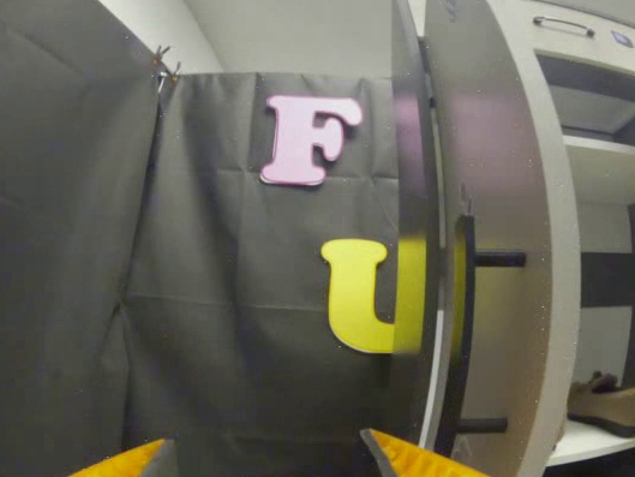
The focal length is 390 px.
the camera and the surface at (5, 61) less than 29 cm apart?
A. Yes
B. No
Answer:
B.
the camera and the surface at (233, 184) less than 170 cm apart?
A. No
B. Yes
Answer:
B.
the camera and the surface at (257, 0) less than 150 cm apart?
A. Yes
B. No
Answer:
B.
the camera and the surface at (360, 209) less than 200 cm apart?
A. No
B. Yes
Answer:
B.
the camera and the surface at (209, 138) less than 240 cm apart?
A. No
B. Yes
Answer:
B.
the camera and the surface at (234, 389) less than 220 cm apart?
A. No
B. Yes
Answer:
B.
